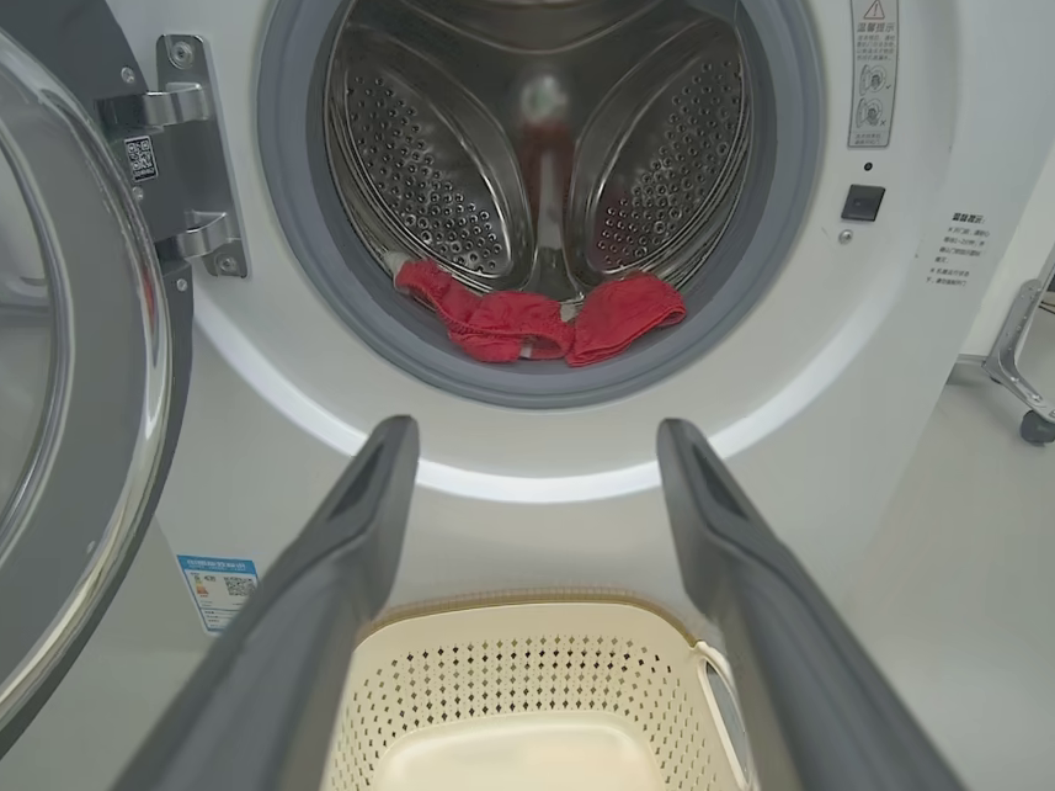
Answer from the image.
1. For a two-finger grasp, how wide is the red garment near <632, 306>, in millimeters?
Around 74mm
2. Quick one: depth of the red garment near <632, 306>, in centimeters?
Around 40.8cm
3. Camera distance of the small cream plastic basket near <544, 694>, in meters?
Around 0.521m
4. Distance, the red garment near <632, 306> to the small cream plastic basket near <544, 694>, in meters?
Around 0.350m
